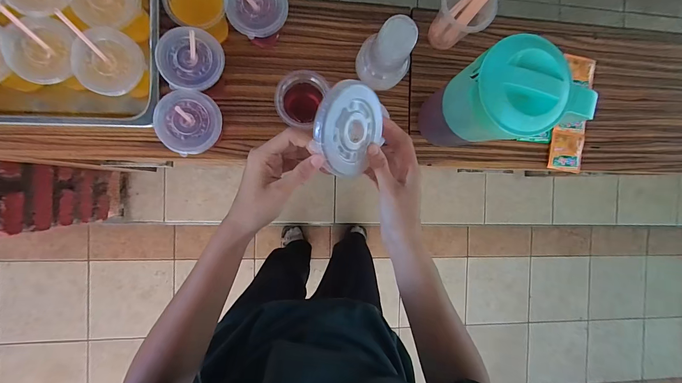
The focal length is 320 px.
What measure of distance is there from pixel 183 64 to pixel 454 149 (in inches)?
18.59

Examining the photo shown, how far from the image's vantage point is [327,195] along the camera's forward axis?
118.3 centimetres

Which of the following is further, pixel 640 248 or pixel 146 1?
pixel 640 248

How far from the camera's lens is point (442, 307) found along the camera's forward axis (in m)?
0.35

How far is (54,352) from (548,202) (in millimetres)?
1917

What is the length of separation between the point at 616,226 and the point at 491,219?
0.63 meters

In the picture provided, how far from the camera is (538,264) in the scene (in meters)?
1.39

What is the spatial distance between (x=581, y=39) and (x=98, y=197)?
4.208ft

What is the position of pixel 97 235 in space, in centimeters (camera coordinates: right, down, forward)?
(-87.0, 15.8, 114.5)

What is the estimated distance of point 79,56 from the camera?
1.449 feet

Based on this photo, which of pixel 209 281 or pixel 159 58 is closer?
pixel 209 281

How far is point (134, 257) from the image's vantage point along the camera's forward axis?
3.809 ft

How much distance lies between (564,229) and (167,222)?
5.245 feet

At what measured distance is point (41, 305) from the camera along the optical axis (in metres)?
1.13

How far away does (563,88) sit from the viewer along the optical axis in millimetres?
383

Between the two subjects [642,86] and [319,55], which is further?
[642,86]

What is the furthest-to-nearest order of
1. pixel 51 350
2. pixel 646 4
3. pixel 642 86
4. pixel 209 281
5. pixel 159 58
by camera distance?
pixel 646 4 → pixel 51 350 → pixel 642 86 → pixel 159 58 → pixel 209 281

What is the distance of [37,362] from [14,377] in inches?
3.04

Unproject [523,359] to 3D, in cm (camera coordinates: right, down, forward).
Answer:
(78.8, 72.7, 138.7)

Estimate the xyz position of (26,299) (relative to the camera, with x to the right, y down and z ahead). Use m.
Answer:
(-1.099, 0.378, 1.121)

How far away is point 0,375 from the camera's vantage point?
3.550ft

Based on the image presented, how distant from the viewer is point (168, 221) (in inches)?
44.08

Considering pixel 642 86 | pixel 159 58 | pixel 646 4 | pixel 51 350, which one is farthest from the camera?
pixel 646 4
